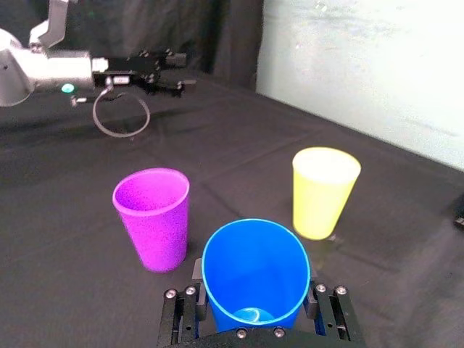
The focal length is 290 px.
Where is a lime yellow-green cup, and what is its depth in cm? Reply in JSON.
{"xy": [326, 172], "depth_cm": 27.1}
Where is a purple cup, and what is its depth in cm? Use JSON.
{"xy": [150, 199], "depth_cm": 27.8}
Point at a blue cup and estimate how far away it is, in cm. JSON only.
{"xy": [255, 264], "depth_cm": 18.6}
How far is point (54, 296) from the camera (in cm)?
24.8
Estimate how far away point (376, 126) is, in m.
0.78
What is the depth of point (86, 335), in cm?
22.1
